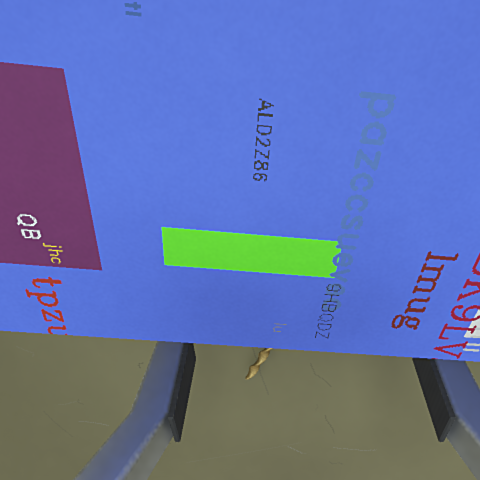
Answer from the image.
### What's the sideways correction so the jaws line up with the spot at pixel x=52, y=454? Give it in centimeters. Digits only. Positive means right.
-15.0

### Is the spot at pixel x=56, y=362 left or right of the gripper, and by how much? Give it in centimeters. Digits only. Use signs: + is right.
-11.9

### Sideways move to line up with the spot at pixel x=106, y=426, please. Give it in centimeters. Digits only. Positive means right.
-10.9

